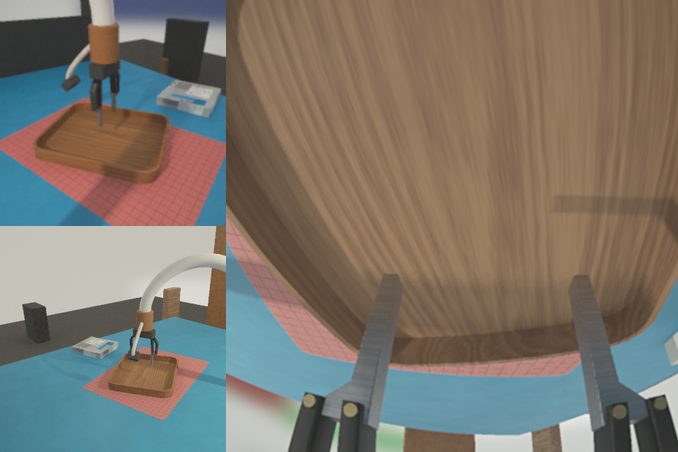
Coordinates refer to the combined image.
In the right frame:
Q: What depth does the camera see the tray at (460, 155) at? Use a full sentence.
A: The distance between the lens and the tray at (460, 155) is 141 mm.
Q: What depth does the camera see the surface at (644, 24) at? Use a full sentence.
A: The distance between the lens and the surface at (644, 24) is 86 mm.
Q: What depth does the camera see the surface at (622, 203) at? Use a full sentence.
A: The distance between the lens and the surface at (622, 203) is 152 mm.
